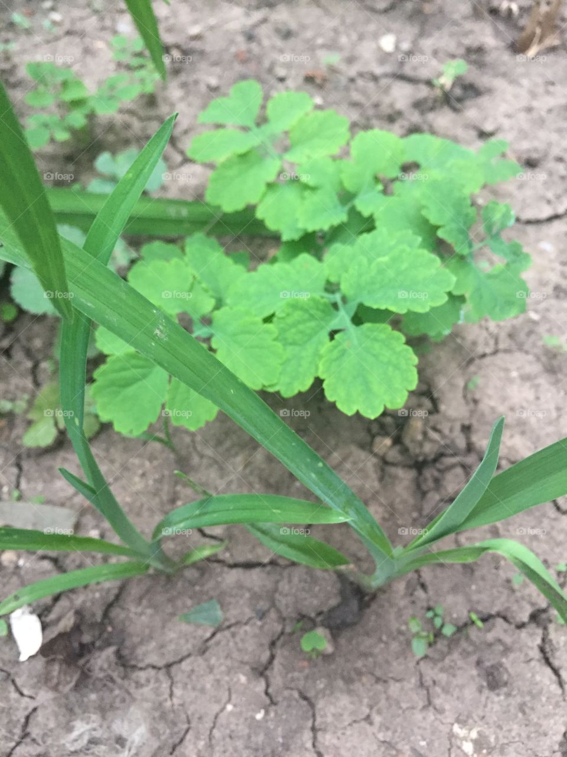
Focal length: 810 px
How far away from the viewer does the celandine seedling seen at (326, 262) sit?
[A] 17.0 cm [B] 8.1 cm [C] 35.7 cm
C

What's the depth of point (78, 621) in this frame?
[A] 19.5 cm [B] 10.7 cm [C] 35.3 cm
C

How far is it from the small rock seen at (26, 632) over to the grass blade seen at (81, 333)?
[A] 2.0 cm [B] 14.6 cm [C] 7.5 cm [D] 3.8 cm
B

